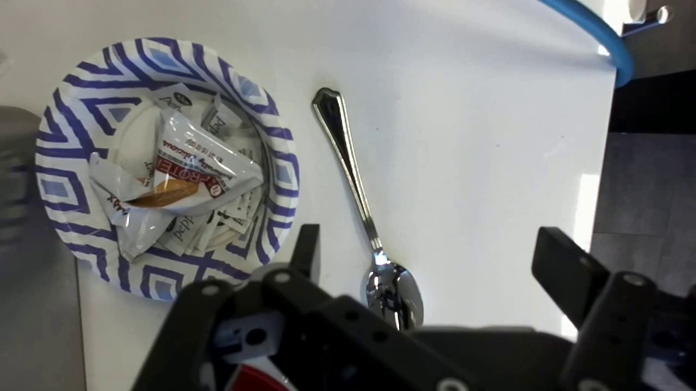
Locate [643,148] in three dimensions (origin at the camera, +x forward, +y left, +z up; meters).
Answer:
(1.028, -0.752, 0.125)

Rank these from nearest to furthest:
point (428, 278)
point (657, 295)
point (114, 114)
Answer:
point (657, 295), point (114, 114), point (428, 278)

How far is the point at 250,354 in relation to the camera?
0.114 m

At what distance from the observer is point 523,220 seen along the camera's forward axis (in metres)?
0.253

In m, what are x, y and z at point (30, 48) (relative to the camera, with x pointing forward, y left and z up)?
(0.250, 0.200, 0.093)

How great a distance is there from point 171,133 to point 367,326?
0.594ft

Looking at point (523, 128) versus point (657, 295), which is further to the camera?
point (523, 128)

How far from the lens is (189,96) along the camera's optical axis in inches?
9.15

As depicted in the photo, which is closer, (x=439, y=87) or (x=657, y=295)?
(x=657, y=295)

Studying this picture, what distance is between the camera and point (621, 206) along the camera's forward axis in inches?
41.46

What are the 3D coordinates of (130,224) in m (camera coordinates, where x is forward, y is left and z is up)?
(0.238, 0.131, -0.016)

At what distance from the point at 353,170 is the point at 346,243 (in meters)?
0.049

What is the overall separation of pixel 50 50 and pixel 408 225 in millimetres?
250

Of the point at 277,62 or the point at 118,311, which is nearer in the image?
the point at 277,62

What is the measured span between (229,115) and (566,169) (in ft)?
0.679

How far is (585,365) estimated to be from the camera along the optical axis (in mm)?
74

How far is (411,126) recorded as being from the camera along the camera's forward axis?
249 millimetres

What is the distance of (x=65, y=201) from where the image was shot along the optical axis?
0.231 m

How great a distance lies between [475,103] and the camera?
0.802 feet

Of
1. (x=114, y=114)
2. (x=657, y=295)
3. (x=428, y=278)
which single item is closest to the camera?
(x=657, y=295)

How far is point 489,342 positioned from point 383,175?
17.0 cm

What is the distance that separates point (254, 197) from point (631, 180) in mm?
1119

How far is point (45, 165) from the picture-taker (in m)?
0.225
